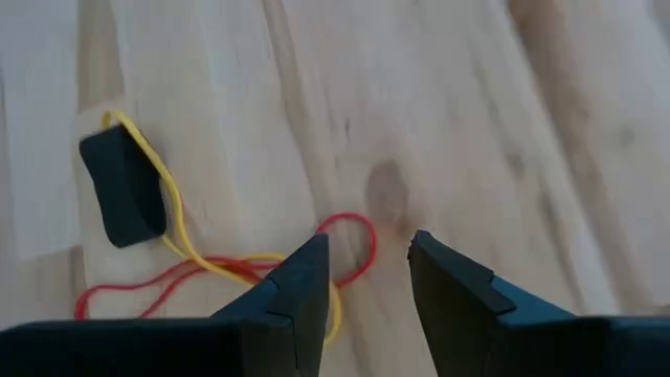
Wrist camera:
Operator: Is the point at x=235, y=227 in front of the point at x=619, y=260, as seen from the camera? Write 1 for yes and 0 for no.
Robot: 0
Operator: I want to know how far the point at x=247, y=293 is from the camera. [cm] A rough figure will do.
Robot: Approximately 7 cm.
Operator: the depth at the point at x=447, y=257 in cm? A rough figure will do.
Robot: Approximately 8 cm.
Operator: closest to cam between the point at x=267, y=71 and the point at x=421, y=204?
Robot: The point at x=421, y=204.
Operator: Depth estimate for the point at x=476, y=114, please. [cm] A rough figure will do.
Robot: Approximately 13 cm.
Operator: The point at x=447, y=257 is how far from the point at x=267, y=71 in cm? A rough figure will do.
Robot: Approximately 12 cm.
